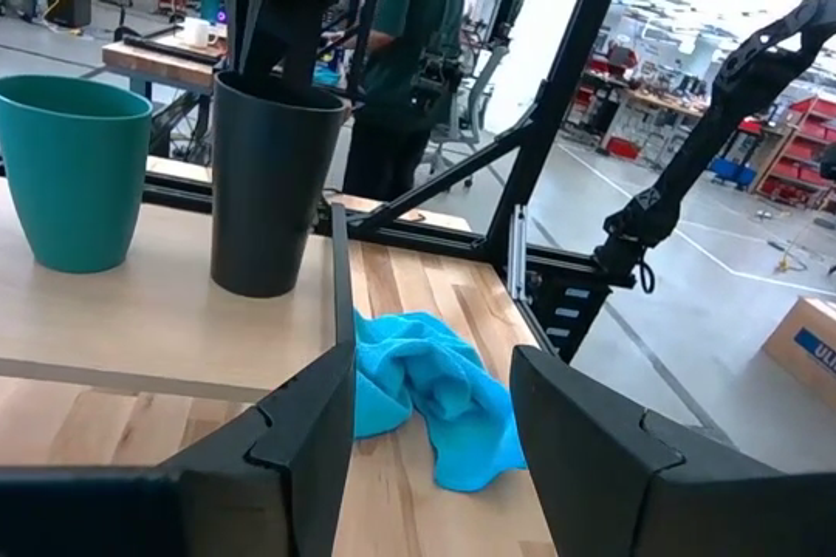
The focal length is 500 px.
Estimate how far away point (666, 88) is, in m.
5.389
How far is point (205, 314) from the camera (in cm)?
30.4
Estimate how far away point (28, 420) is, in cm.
36.4
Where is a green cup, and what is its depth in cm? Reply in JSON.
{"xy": [71, 123], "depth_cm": 25.1}
